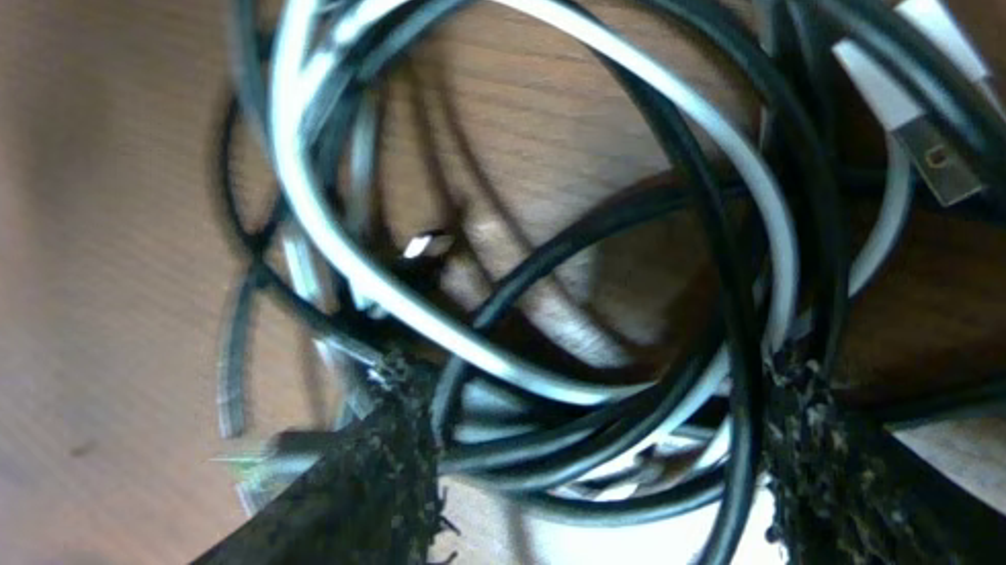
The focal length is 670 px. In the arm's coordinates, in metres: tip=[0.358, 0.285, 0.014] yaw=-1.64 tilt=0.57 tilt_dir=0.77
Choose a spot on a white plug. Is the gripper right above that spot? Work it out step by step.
White plug: pixel (879, 82)
Going straight down, the gripper lands at: (623, 400)
Gap right in the picture: about 0.038 m
Gap up in the picture: about 0.051 m
Picture right, in the arm's axes = (cos(yaw), sin(yaw)) = (cos(-1.64), sin(-1.64)) = (-0.069, -0.998)
Picture up, in the arm's axes = (-sin(yaw), cos(yaw)) = (0.998, -0.069)
Move = gap right * picture right + gap up * picture up = 0.038 * (-0.069, -0.998) + 0.051 * (0.998, -0.069) = (0.048, -0.041) m
New position = tip + move = (0.358, 0.285) + (0.048, -0.041) = (0.406, 0.244) m
Distance to move = sqrt(0.048^2 + (-0.041)^2) = 0.063 m
Lined up (within 0.02 m)? 0.063 >= 0.02, so no
